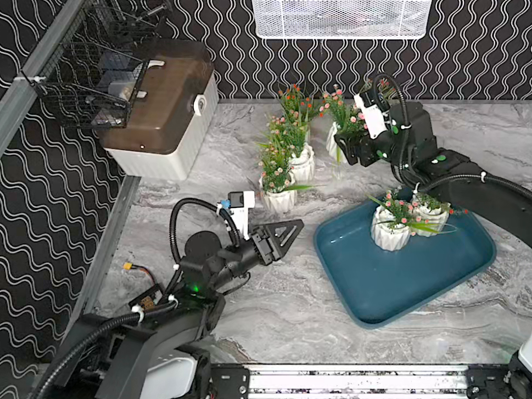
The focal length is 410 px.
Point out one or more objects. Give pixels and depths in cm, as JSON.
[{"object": "brown storage box lid", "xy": [169, 90], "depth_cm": 96.9}]
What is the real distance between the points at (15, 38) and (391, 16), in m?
0.755
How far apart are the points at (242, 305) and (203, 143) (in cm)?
46.0
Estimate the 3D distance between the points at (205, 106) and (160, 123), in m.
0.155
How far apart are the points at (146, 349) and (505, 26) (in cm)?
105.5
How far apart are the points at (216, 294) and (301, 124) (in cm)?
45.2
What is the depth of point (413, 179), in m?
0.675
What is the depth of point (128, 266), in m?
0.903
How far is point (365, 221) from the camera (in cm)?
95.3
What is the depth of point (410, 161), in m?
0.683
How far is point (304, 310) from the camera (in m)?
0.854
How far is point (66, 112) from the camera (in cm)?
86.2
